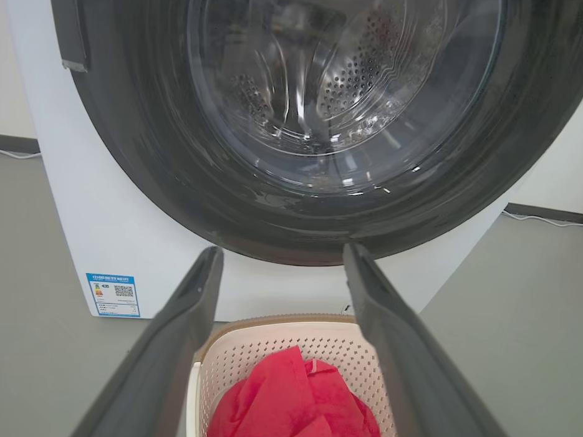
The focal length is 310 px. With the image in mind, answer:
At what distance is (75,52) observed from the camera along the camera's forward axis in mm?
240

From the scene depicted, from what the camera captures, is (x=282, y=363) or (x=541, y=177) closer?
(x=282, y=363)

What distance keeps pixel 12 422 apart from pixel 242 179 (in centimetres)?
47.5

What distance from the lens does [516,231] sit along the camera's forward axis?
1.040 m

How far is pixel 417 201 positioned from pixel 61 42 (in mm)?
390

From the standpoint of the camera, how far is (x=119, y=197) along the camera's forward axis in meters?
0.369

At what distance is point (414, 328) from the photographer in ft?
0.223

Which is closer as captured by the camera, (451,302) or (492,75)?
(492,75)

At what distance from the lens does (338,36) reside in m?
0.313

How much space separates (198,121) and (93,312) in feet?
1.346

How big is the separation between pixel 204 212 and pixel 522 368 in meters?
0.739

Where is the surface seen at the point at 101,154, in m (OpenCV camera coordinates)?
(-0.211, -0.071, 0.329)

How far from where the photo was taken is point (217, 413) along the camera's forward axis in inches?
16.40

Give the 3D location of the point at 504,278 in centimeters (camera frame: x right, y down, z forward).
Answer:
(59.5, 16.8, 85.2)

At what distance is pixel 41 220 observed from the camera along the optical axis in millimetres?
697

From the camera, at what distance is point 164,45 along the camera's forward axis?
0.877 feet

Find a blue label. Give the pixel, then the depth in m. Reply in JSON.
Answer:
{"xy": [113, 295], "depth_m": 0.492}

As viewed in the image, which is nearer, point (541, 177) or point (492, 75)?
point (492, 75)
